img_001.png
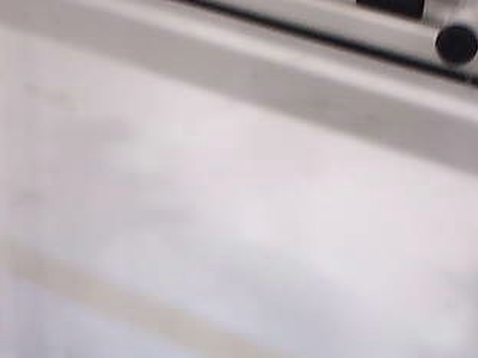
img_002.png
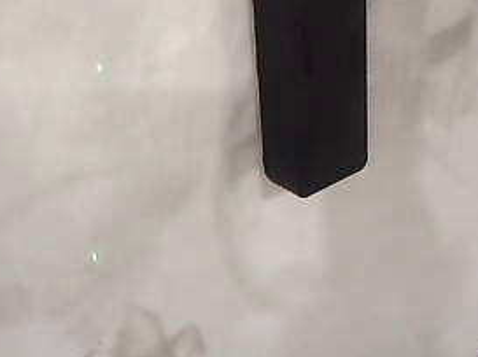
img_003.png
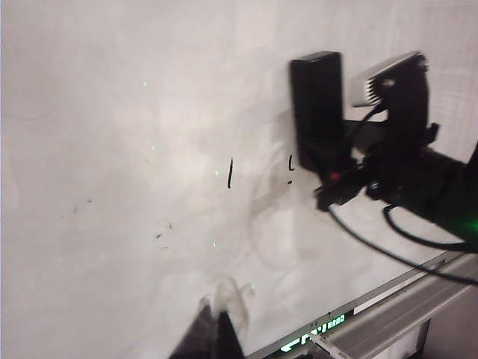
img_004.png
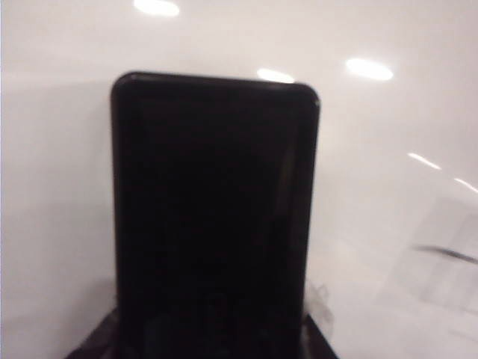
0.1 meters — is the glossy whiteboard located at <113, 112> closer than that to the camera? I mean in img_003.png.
no

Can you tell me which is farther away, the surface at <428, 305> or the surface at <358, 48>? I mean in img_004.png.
surface at <428, 305>

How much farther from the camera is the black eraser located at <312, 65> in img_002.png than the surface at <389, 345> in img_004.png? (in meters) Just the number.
0.185

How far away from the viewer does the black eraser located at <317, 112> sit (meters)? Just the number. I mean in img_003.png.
0.357

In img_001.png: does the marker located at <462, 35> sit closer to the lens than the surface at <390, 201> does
yes

